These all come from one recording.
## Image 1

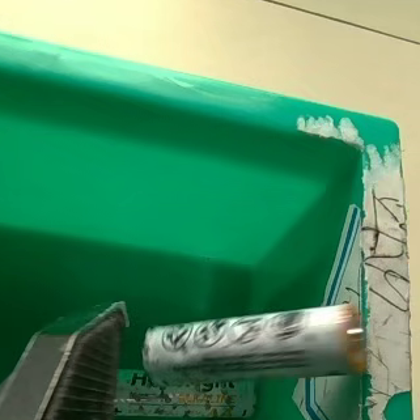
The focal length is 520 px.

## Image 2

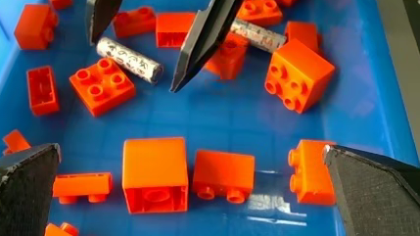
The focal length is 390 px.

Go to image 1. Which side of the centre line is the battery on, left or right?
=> right
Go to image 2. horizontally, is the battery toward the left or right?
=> left
